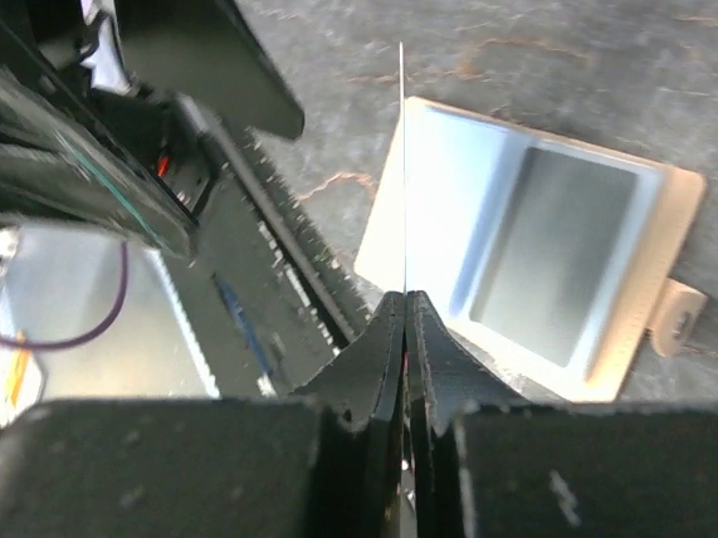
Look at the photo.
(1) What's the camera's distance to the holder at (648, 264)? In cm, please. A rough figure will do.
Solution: about 21 cm
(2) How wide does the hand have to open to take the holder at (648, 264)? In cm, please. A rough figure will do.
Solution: about 10 cm
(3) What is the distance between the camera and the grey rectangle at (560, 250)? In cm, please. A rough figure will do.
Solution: about 23 cm
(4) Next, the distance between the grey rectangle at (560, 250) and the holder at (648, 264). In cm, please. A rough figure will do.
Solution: about 4 cm
